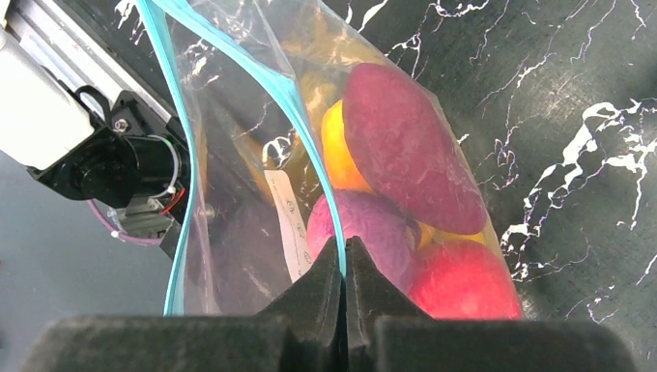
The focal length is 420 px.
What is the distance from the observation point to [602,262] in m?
0.29

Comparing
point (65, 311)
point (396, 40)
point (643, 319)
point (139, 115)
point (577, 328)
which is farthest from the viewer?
point (65, 311)

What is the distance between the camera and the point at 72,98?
0.31 metres

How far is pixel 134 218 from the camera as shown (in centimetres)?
47.9

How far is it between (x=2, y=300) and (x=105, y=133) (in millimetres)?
449

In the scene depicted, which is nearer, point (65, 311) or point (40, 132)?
point (40, 132)

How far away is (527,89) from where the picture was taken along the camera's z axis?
1.000ft

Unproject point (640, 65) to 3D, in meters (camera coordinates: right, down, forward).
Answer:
(0.213, -0.083, 0.273)

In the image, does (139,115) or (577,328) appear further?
(139,115)

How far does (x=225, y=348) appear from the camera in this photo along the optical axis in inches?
1.31

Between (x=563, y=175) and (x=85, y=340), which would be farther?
(x=563, y=175)

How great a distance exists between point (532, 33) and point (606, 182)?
12.0 centimetres

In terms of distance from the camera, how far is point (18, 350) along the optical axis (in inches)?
23.83

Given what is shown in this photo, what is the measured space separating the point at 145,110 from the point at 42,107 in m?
0.18

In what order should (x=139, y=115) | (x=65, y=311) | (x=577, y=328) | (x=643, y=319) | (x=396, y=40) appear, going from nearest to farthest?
1. (x=577, y=328)
2. (x=643, y=319)
3. (x=396, y=40)
4. (x=139, y=115)
5. (x=65, y=311)

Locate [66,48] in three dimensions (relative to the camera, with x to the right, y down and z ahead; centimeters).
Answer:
(-32.1, -16.8, 52.7)

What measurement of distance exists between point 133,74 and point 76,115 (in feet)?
0.62

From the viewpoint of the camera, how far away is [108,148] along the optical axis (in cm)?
34.4

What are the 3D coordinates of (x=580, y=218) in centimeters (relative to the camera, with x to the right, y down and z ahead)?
(18.3, 2.4, 29.4)

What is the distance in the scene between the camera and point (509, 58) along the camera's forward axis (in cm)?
30.9

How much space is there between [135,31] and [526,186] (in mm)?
432

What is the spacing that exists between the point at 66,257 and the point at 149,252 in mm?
149

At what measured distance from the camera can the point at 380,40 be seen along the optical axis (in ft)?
1.15
